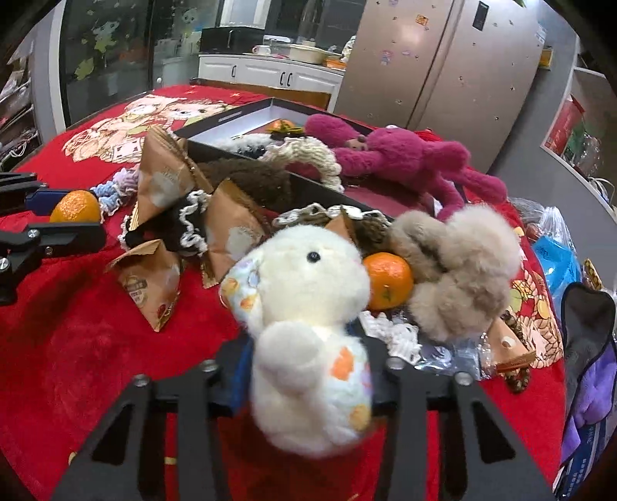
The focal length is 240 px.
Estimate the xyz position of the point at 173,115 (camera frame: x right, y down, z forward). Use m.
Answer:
(-0.221, -0.243, 0.307)

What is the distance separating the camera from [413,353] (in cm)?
11.5

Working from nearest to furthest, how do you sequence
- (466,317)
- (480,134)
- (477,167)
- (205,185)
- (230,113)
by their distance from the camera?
(466,317)
(205,185)
(230,113)
(480,134)
(477,167)

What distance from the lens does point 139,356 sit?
0.10 meters

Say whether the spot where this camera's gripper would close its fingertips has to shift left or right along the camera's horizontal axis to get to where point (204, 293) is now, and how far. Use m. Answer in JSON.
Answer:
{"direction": "left", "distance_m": 0.061}

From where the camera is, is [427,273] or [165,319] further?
[427,273]

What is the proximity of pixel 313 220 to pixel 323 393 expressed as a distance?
0.352 feet

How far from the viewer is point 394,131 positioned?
212 millimetres

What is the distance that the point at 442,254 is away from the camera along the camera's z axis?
12.3cm

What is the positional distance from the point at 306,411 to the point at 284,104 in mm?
387

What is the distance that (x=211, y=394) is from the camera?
0.215 ft

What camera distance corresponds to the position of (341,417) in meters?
0.07

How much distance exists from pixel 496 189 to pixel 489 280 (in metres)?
0.22

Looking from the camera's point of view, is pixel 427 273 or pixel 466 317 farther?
pixel 427 273

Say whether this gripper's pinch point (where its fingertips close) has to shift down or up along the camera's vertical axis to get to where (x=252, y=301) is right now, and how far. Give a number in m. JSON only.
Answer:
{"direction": "up", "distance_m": 0.019}

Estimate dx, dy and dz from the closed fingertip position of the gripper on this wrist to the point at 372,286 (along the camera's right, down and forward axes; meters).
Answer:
(0.041, -0.019, 0.010)

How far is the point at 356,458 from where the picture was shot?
0.09 meters

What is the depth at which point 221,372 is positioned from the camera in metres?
0.07

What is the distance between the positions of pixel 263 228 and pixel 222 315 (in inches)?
2.43

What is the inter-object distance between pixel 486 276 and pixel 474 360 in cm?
6.9

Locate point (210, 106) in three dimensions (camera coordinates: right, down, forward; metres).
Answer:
(-0.172, -0.284, 0.352)

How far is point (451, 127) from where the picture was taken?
2.838ft

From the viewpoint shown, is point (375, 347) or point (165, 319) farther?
point (165, 319)

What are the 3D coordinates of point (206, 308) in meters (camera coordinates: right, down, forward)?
(-0.057, 0.030, 0.131)

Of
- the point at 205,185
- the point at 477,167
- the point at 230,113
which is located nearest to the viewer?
the point at 205,185

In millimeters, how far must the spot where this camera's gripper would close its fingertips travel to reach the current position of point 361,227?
73

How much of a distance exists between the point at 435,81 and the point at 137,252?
1.27 meters
